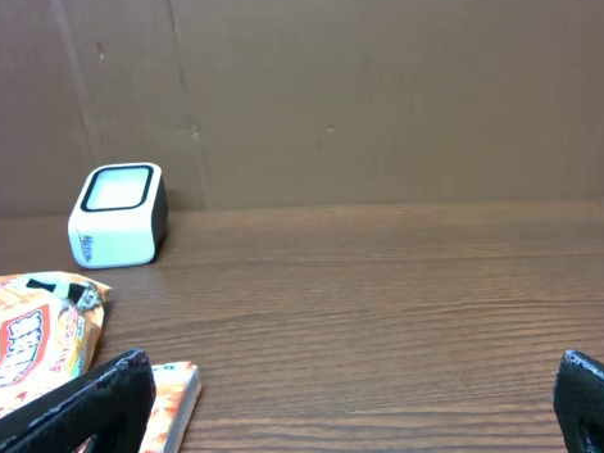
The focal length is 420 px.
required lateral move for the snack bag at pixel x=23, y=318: Left
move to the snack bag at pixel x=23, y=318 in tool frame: Left by 26.4 cm, down by 13.8 cm, forward by 19.4 cm
